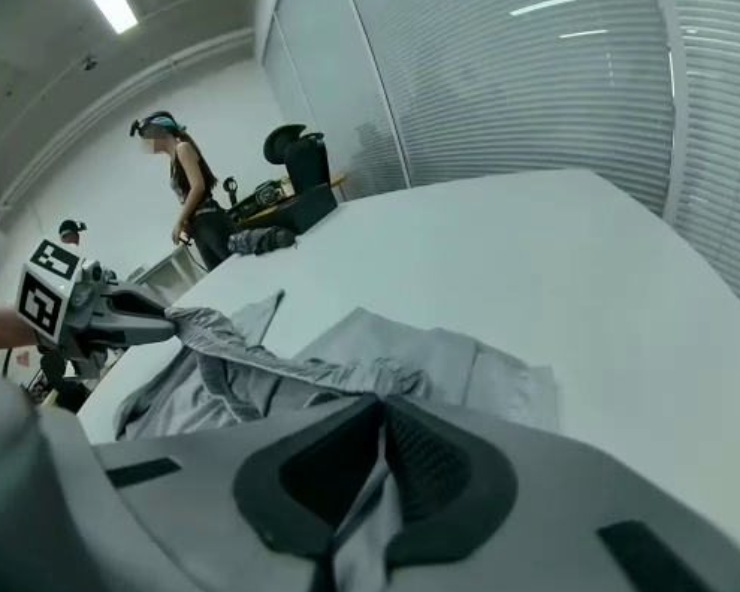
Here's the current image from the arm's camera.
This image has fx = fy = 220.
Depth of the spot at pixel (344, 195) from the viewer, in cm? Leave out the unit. 185.5
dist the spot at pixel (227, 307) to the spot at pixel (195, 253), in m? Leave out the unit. 2.957
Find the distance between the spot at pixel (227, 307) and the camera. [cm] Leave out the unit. 36.0
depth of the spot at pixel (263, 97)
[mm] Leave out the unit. 2034
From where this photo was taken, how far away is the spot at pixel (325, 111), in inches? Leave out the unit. 52.6
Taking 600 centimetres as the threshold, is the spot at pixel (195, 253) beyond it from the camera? No.
